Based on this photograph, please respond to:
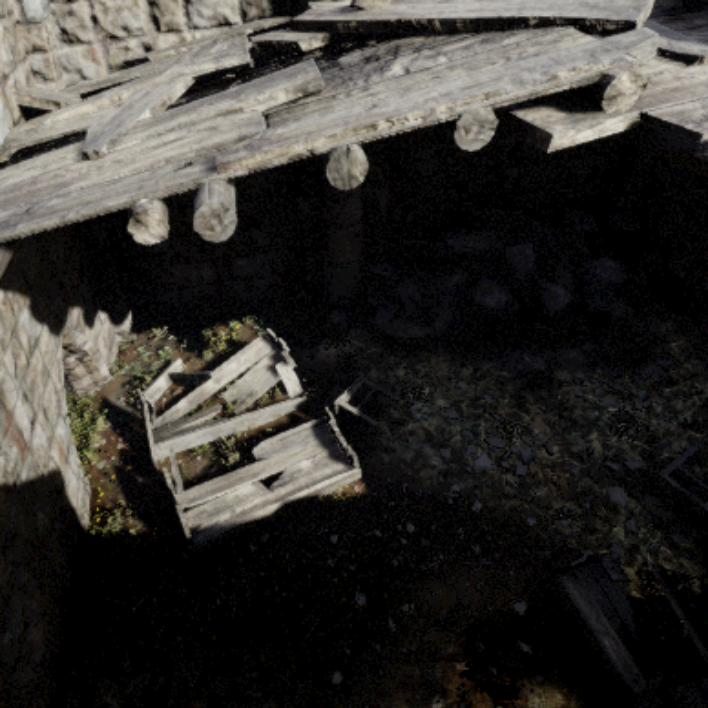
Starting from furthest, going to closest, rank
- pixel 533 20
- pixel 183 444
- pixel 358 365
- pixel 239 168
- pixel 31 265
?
pixel 358 365 → pixel 183 444 → pixel 31 265 → pixel 533 20 → pixel 239 168

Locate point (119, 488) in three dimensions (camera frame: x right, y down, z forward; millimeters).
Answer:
(-3164, 1803, 7523)

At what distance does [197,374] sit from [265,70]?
4268mm

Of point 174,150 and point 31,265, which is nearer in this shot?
point 174,150

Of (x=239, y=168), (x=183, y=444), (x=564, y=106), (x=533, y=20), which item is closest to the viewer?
(x=239, y=168)

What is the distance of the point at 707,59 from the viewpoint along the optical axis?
480cm

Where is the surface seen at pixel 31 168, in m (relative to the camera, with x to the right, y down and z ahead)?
(-2.84, -1.63, 4.79)

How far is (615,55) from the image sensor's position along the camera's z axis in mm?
4137

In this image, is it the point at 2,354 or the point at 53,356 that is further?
the point at 53,356

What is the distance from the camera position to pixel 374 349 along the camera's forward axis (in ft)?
29.5

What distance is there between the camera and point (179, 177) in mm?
4082

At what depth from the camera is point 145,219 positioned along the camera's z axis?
393cm

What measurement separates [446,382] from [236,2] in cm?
565

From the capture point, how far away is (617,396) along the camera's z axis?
26.8 feet

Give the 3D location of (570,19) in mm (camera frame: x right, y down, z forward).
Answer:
(1656, -2621, 4779)

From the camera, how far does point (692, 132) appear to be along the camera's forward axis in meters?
3.97

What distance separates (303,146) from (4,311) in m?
3.60

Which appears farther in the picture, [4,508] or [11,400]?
[11,400]

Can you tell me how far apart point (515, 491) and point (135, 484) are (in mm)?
4822

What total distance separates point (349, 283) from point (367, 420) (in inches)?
104

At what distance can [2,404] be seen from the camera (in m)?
5.19

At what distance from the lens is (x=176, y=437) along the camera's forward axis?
7645mm

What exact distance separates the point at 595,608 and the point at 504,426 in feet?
7.72
